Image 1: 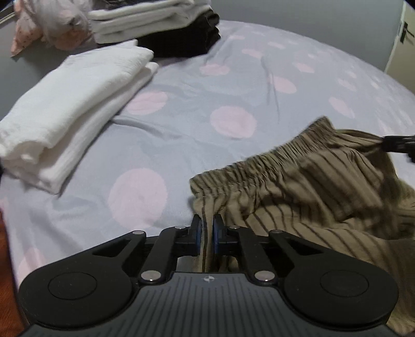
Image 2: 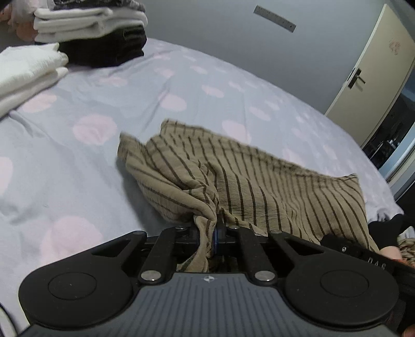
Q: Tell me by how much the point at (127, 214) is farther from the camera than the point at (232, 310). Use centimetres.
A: It's 13.6 centimeters farther away.
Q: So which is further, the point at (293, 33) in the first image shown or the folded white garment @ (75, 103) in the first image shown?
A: The point at (293, 33) in the first image shown, it's more distant.
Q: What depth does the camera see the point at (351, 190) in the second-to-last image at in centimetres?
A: 14.5 centimeters.
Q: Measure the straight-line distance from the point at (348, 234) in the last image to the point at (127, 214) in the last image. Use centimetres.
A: That's roughly 25.6 centimeters.
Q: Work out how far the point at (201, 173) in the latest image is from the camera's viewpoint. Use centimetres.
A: 16.5 centimeters from the camera.
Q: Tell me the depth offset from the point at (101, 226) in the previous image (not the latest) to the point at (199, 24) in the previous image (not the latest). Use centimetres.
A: by 16.6 centimeters
